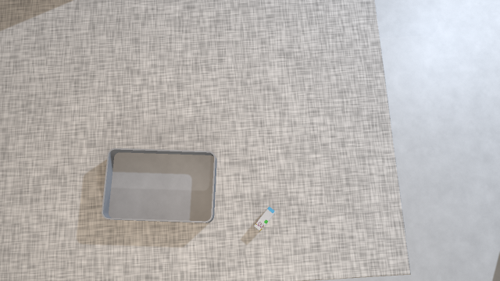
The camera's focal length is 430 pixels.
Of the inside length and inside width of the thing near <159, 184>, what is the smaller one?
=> about 14.8 cm
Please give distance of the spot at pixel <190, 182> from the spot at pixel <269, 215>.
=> about 19.1 cm
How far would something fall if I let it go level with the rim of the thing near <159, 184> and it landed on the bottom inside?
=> about 3.6 cm
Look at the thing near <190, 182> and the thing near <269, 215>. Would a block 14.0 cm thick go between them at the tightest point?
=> no
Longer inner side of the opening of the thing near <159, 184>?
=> about 23.1 cm
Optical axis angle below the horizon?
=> about 78 deg
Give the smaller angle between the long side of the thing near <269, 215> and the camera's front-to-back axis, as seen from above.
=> about 40 deg
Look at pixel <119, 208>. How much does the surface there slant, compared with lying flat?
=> about 0 deg
